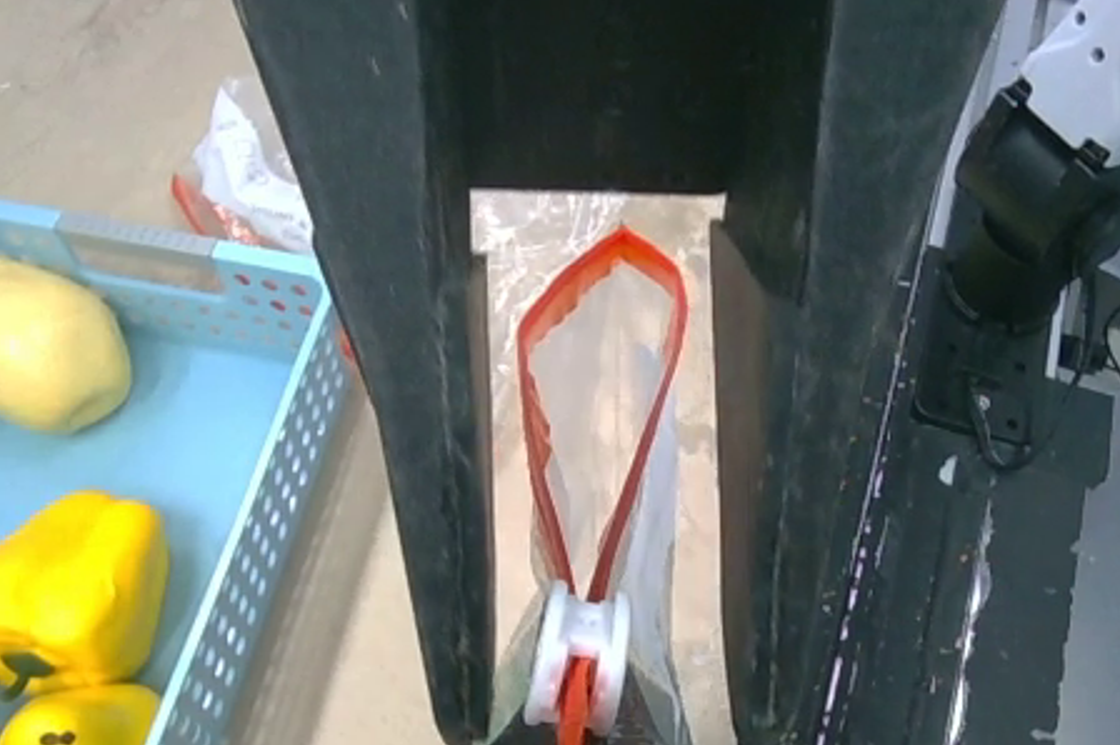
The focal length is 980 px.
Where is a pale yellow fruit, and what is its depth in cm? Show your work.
Location: (38, 353)
Edges: (15, 420), (62, 278)
Size in pixels = √((62 − 15)² + (420 − 278)²) = 150 px
Actual size ≈ 7.3 cm
Depth = focal length × actual size ÷ size in pixels = 980 × 7.3 ÷ 150 = 47.7 cm
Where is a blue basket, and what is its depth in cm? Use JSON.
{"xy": [216, 441], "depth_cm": 51.2}
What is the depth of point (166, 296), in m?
0.50
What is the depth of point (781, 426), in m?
0.10
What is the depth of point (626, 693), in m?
0.12
